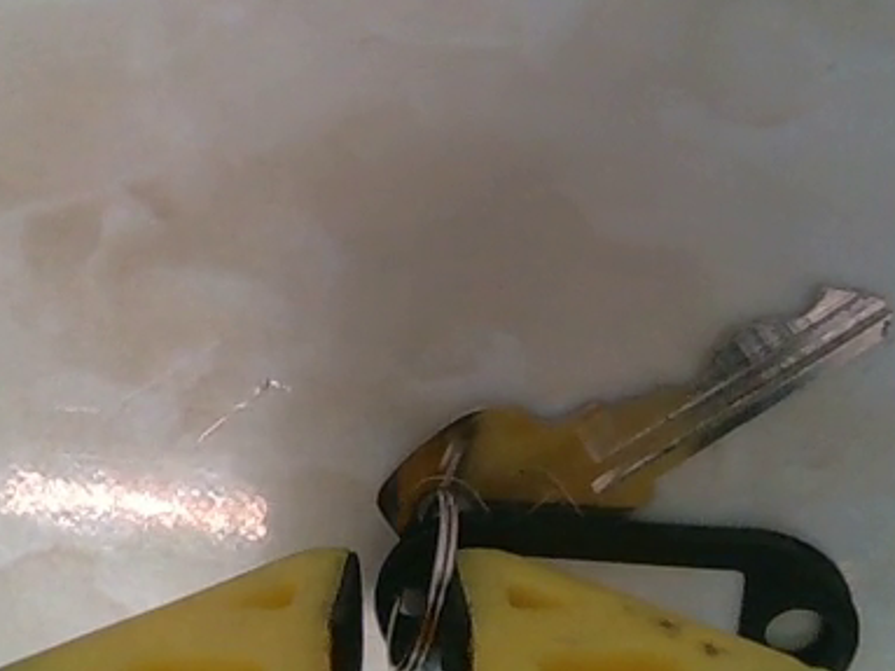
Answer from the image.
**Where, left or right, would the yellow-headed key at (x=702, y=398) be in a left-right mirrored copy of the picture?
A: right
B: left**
B

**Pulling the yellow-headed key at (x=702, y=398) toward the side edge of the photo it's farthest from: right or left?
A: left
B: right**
A

